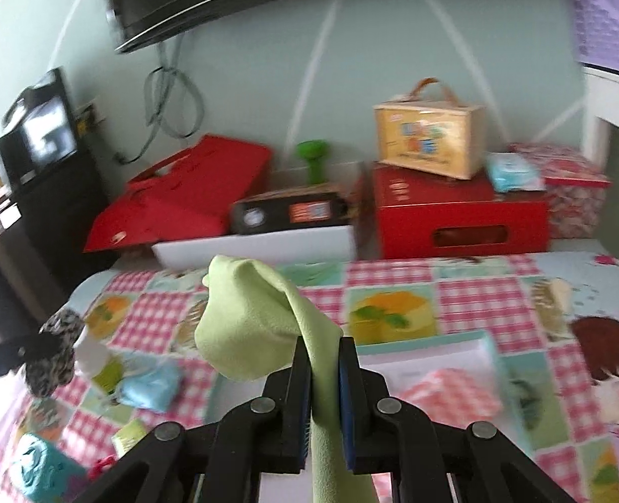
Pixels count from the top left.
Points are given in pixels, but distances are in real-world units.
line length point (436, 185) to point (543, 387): 409 mm
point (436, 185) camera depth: 541 mm
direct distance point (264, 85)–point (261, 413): 748 mm
